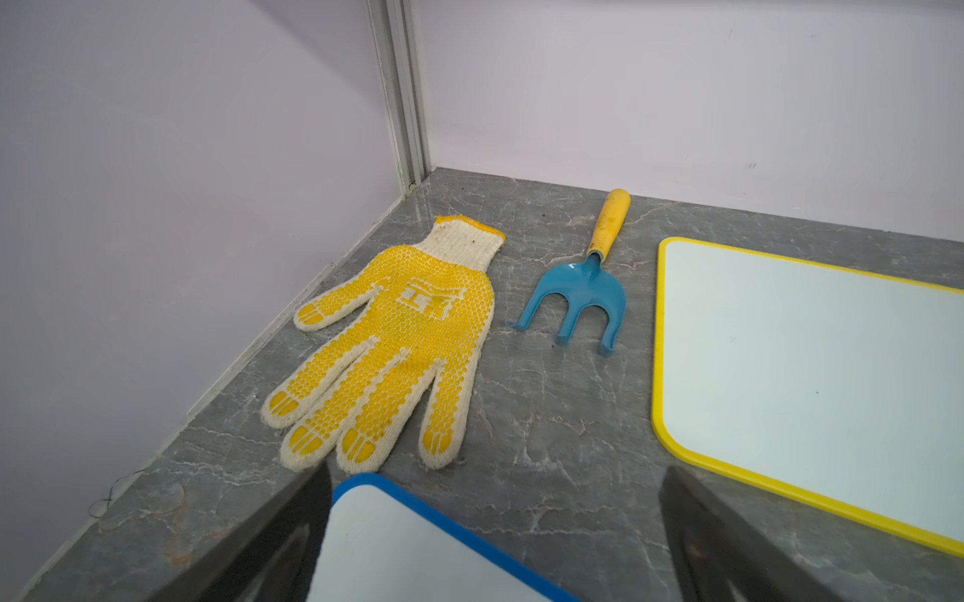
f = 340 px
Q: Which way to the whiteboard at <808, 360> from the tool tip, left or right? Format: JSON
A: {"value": "right"}
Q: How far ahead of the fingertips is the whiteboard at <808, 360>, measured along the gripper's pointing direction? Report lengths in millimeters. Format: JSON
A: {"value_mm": 127}
